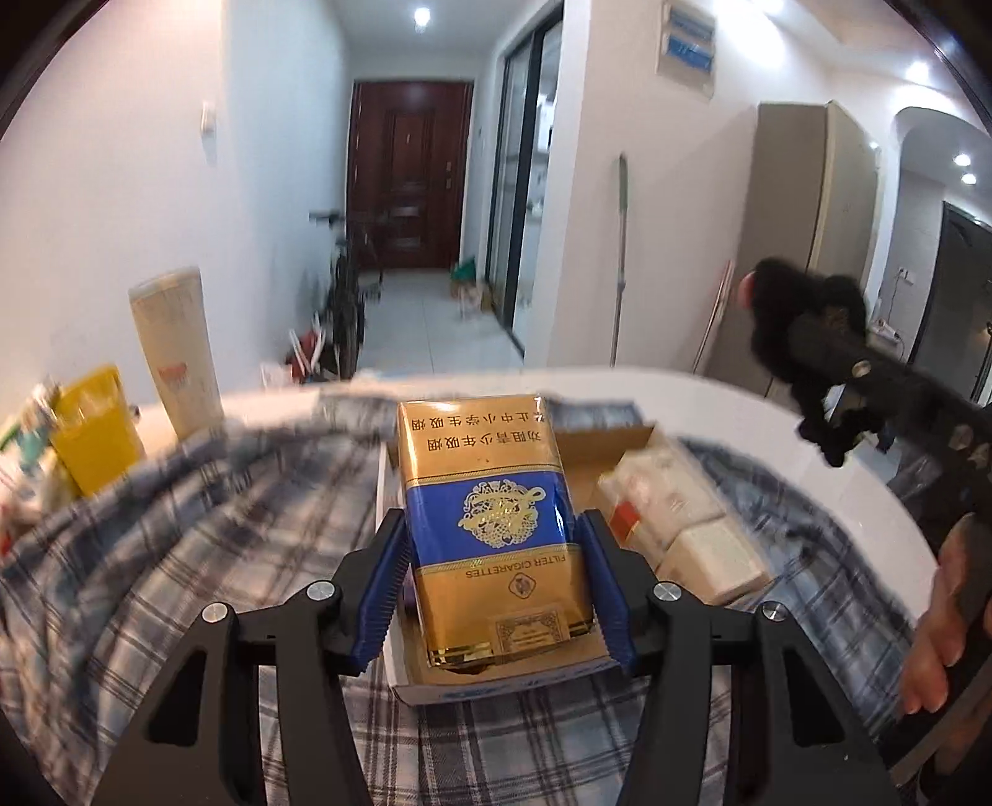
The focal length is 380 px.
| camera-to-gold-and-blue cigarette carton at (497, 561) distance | 9.7cm |
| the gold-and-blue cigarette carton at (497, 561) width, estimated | 4.6cm |
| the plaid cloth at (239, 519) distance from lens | 23.1cm |
